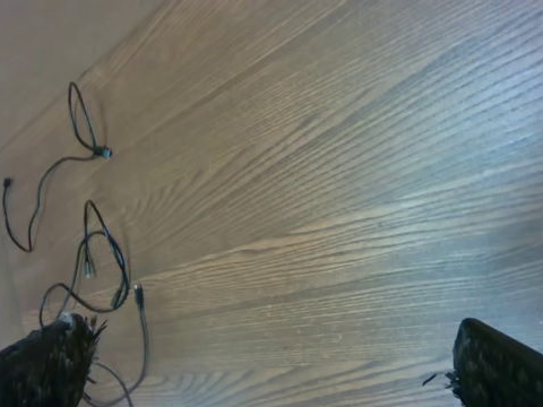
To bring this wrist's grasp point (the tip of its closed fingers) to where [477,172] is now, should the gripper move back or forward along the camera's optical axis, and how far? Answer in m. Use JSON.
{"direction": "forward", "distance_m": 0.239}

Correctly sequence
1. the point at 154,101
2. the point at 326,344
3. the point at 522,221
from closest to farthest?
the point at 522,221
the point at 326,344
the point at 154,101

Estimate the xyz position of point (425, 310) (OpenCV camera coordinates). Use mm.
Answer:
(156, 108, 368)

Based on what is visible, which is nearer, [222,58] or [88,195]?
[222,58]

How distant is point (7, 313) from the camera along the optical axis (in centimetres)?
84.1

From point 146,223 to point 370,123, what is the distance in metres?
0.386

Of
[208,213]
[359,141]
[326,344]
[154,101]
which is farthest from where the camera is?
[154,101]

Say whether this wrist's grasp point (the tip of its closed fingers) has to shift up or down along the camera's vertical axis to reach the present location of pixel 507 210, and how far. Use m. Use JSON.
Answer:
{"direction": "up", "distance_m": 0.028}

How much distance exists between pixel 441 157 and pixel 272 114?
0.664 feet

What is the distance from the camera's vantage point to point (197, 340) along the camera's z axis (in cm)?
54.7

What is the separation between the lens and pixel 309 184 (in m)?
0.429

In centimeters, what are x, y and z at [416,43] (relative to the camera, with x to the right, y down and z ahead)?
(14.3, -15.7, 35.4)

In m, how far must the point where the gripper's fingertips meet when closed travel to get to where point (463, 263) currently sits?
0.311

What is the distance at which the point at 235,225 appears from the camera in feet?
1.618

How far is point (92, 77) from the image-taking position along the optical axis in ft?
2.115

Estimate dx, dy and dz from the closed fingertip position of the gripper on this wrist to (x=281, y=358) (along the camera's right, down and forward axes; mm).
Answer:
(11, 164, 373)

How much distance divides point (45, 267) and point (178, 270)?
1.316ft

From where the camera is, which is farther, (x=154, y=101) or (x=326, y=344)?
(x=154, y=101)

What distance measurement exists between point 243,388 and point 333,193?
0.987 ft

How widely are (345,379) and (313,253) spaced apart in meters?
0.149

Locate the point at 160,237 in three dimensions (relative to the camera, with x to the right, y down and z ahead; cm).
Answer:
(-17.4, 5.4, 57.7)

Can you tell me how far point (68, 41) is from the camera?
1.871 ft

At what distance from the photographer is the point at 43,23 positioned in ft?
1.713

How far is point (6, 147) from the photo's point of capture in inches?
33.18

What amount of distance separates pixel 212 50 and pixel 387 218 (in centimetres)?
32.1

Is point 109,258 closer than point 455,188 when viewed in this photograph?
No

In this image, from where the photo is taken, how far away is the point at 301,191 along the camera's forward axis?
436 millimetres
